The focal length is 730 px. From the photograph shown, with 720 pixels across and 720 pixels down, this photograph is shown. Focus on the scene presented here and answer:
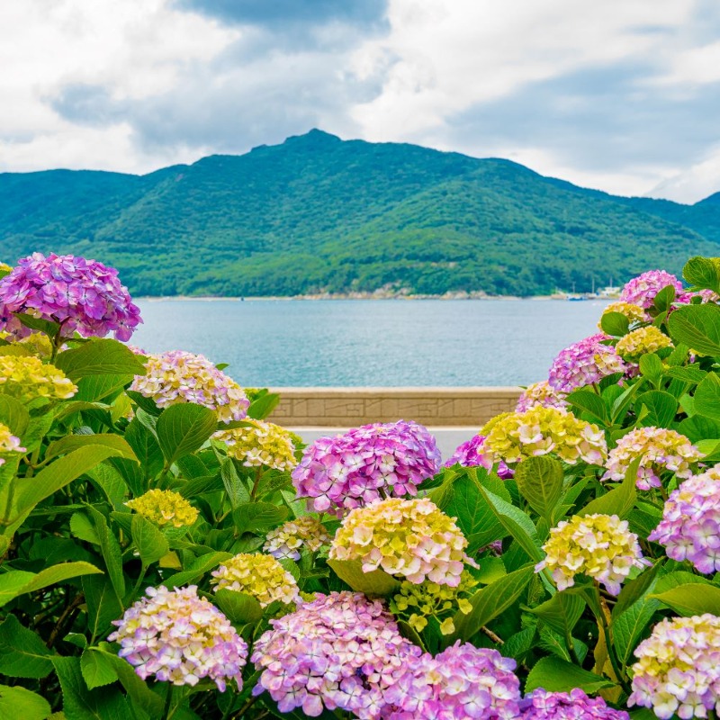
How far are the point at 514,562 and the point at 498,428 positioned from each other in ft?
0.81

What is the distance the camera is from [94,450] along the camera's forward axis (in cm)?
102

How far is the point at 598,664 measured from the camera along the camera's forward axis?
108 centimetres

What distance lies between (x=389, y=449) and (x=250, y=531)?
1.08 feet

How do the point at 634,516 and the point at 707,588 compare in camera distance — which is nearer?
the point at 707,588

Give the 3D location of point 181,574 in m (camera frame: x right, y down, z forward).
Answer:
(-0.28, 0.33, 1.14)

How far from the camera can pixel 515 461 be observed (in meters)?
1.39

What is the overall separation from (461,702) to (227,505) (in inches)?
32.3

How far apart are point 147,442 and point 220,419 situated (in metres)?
0.16

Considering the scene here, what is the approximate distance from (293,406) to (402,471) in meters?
5.18

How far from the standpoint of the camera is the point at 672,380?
6.79ft

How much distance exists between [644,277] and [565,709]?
240 cm

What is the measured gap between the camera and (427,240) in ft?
261

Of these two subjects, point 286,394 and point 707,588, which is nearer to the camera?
point 707,588

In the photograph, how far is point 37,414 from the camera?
4.12 feet

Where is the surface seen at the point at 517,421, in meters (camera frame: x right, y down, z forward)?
(0.29, 0.11, 1.36)

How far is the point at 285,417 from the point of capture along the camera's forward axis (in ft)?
21.4

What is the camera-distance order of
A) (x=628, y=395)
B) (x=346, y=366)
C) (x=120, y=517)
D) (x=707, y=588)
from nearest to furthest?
1. (x=707, y=588)
2. (x=120, y=517)
3. (x=628, y=395)
4. (x=346, y=366)

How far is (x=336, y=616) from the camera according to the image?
1.02 metres

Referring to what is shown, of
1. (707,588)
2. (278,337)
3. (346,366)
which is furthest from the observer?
(278,337)

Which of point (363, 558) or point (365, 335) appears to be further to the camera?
point (365, 335)

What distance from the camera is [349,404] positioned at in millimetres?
6457

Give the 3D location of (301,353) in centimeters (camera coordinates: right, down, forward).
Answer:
(-407, -47, 5069)
